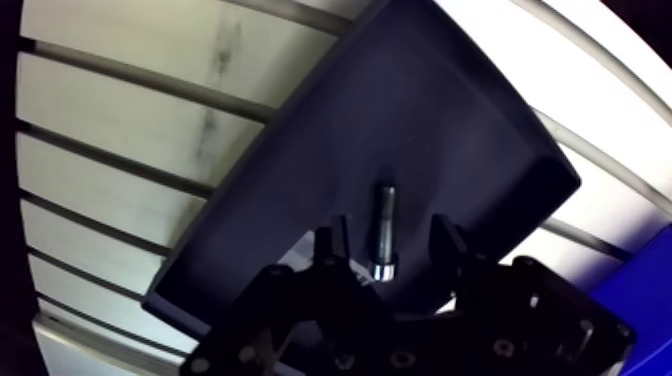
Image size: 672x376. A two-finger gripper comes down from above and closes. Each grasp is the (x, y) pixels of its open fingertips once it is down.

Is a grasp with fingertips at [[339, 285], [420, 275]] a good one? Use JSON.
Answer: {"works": false, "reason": "misses"}

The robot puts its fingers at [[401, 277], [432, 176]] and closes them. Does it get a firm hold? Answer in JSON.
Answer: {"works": false, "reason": "slips"}

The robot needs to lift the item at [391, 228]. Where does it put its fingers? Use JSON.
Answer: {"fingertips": [[368, 279], [395, 164]]}

